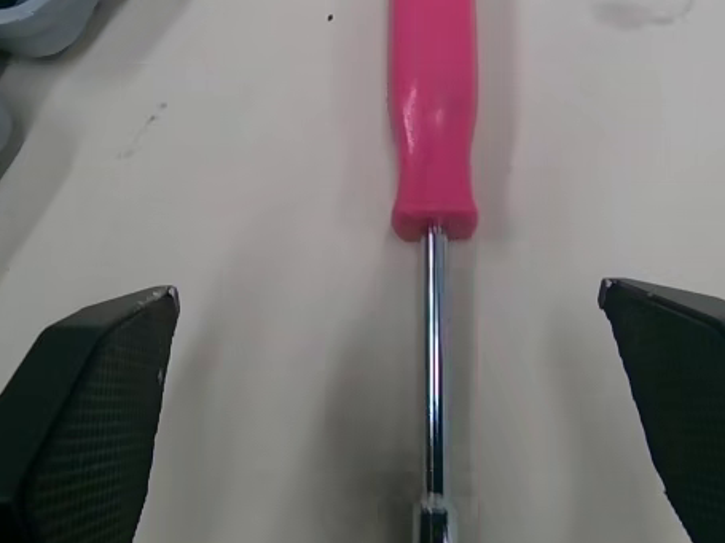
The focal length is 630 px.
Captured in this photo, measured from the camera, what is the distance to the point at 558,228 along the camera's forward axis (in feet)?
0.453

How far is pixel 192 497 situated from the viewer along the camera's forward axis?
0.412ft

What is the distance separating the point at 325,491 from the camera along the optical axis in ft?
0.407

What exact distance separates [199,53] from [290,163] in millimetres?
43

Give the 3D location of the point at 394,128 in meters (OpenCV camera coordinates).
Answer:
(0.007, -0.032, 0.140)

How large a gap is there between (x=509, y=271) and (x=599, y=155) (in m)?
0.035

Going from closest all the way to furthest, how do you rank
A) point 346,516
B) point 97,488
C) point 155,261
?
point 97,488, point 346,516, point 155,261

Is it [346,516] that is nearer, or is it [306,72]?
[346,516]

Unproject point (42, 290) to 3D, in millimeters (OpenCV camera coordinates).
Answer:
(-74, 4, 141)

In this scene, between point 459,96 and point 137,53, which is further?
point 137,53

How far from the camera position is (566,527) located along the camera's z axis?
118 mm

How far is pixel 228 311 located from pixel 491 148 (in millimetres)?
71

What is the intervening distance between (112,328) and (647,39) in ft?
0.465

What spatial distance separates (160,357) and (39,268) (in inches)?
2.70

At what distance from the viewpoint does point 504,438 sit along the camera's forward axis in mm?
124

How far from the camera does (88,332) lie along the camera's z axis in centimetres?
7.3

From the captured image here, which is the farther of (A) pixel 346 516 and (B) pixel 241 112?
(B) pixel 241 112

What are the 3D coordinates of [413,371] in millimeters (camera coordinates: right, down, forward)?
(10, 21, 130)

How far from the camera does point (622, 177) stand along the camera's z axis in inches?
5.54

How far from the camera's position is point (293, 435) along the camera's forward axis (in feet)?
0.420

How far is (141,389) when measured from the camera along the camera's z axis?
0.083 meters

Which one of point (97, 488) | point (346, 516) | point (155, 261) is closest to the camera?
point (97, 488)

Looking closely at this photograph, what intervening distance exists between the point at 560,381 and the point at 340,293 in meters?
0.048
